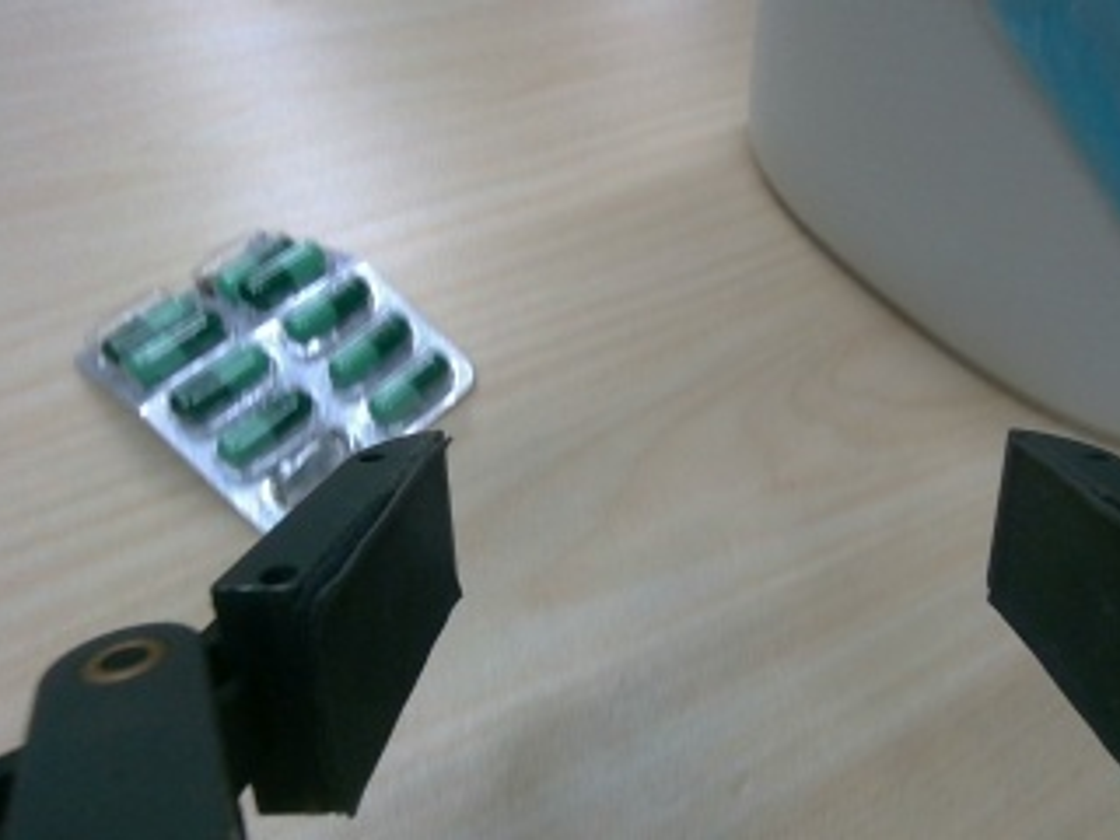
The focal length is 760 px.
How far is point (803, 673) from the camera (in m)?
0.143
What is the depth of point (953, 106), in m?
0.154
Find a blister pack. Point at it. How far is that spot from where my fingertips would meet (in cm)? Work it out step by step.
Where the fingertips would meet: pixel (730, 470), depth ≈ 11.4 cm
Blister pack: pixel (274, 376), depth ≈ 16.1 cm
Forward = object depth − fingertip depth = 16.1 − 11.4 = 4.7 cm
Right of the fingertips ≈ -9.3 cm
Down from the fingertips ≈ -1.7 cm
Straight-line distance = √(forward² + right² + down²) = √(4.7² + (-9.3)² + (-1.7)²) = 10.6 cm
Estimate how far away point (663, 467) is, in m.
0.168
